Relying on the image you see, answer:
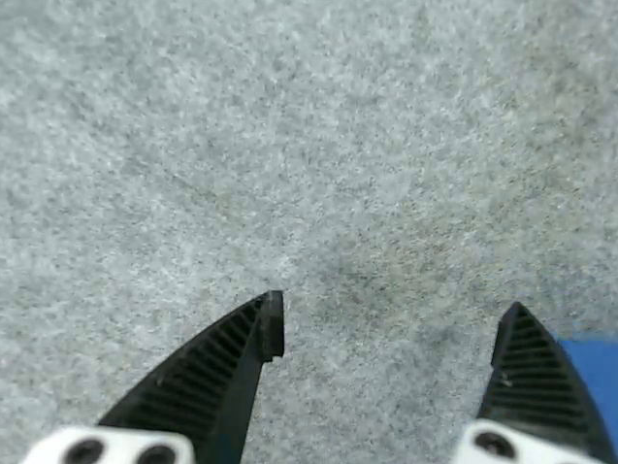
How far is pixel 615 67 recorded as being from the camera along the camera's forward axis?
0.136 m

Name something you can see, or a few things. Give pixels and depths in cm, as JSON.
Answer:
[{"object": "bare grey desk", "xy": [288, 126], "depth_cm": 14.0}]

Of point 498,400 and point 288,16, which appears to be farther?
point 288,16

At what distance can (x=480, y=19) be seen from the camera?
13.6 cm

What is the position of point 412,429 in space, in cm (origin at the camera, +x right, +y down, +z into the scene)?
(3.9, 7.4, 16.9)

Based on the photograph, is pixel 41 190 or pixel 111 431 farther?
pixel 41 190

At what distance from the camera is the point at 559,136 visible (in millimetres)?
142

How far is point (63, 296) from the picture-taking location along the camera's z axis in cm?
15.0

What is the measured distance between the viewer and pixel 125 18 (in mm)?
129

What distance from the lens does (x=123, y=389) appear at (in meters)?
0.161

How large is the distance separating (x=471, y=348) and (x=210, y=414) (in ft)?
0.357

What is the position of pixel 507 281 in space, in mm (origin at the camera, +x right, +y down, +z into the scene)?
(68, 17, 154)

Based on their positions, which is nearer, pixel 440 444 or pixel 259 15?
pixel 259 15

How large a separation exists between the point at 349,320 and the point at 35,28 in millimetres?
136

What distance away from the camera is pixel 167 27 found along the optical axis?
0.131m

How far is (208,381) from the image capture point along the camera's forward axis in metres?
0.092

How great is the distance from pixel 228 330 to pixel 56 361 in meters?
0.087

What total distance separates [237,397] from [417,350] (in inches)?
3.34
